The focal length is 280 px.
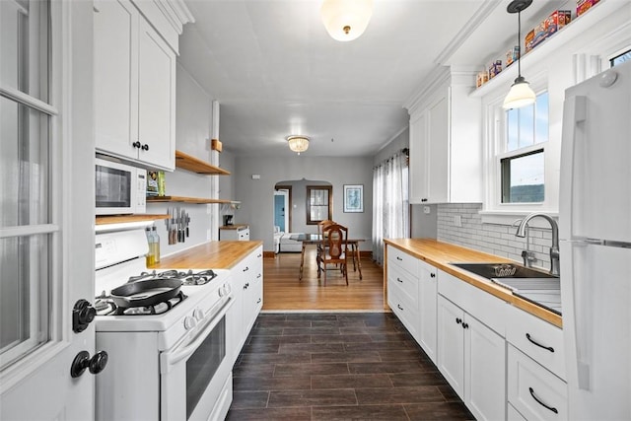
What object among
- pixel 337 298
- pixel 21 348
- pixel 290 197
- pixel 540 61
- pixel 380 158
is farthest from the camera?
pixel 290 197

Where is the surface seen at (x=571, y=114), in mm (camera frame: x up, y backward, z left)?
(296, -869, -791)

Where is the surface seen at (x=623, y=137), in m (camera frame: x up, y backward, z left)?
(0.20, -0.76, -0.83)

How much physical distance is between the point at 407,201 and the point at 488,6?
3.06m

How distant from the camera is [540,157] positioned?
6.54 feet

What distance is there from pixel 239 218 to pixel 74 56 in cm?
667

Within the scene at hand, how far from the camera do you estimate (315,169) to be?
7.34 meters

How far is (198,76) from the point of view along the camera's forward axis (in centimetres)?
282

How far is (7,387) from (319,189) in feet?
31.0

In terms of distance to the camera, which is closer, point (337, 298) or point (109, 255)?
point (109, 255)

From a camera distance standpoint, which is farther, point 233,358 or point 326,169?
point 326,169

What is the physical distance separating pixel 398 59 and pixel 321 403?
2766 mm

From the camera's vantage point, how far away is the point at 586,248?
85 centimetres

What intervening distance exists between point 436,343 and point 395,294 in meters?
1.03

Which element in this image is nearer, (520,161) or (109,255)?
(109,255)

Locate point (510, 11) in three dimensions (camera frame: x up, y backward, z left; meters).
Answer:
(1.27, -1.80, -1.25)

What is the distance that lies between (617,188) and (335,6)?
1.50 metres

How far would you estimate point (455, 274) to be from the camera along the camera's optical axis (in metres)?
1.79

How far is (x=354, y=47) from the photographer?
228 cm

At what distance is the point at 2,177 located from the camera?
602 millimetres

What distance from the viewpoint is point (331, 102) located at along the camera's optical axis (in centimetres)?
350

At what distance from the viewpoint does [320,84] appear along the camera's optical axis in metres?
3.00

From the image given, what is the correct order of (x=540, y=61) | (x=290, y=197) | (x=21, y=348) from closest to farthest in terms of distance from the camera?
(x=21, y=348) < (x=540, y=61) < (x=290, y=197)
